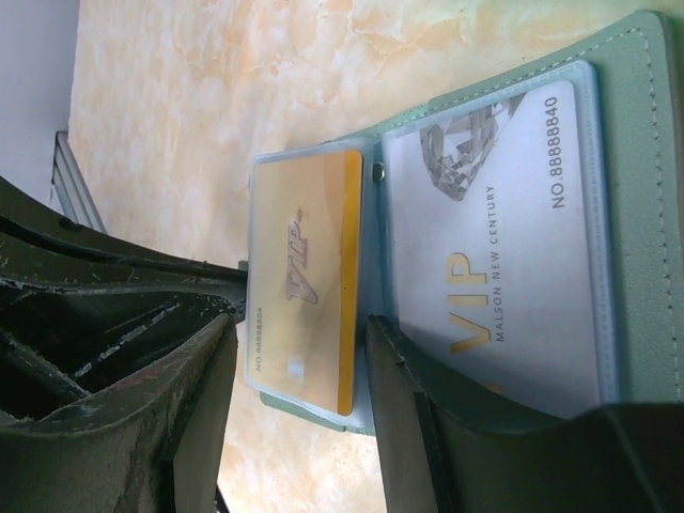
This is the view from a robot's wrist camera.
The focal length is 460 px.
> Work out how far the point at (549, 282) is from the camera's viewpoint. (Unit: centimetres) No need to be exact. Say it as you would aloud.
eleven centimetres
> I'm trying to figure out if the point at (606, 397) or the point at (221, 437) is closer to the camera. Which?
the point at (606, 397)
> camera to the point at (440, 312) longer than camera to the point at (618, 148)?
yes
